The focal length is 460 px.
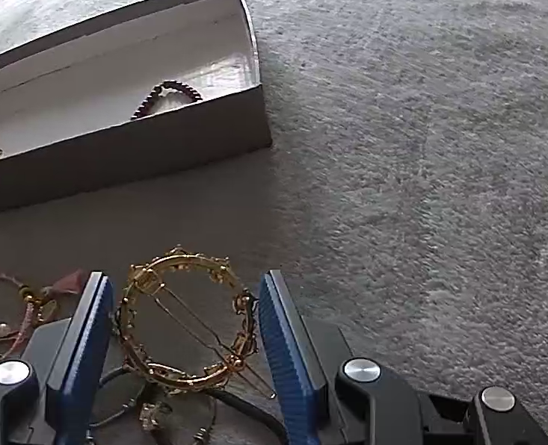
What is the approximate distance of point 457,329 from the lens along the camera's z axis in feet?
0.470

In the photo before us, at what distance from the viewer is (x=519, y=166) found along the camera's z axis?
7.20 inches

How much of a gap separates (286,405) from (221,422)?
64mm

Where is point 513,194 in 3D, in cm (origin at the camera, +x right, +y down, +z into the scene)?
(10.1, -0.9, 17.4)

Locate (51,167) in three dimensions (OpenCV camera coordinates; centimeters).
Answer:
(-11.5, -2.8, 21.9)

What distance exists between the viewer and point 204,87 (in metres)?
0.283

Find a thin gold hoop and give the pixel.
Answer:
(185, 331)

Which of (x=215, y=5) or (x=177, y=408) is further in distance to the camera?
(x=215, y=5)

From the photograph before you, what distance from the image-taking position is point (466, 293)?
0.151 m

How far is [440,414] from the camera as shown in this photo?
7.8cm

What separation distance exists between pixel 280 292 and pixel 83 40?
0.339 m

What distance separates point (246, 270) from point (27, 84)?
0.311 metres

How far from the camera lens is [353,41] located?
27.7cm

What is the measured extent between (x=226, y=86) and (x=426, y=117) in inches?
5.01

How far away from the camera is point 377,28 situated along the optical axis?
0.927 ft

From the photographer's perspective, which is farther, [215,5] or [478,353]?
[215,5]

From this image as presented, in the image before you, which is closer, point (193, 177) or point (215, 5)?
point (193, 177)

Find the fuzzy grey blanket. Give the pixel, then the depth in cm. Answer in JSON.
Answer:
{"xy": [525, 148], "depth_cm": 18.8}

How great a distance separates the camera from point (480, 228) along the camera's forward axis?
0.550 feet
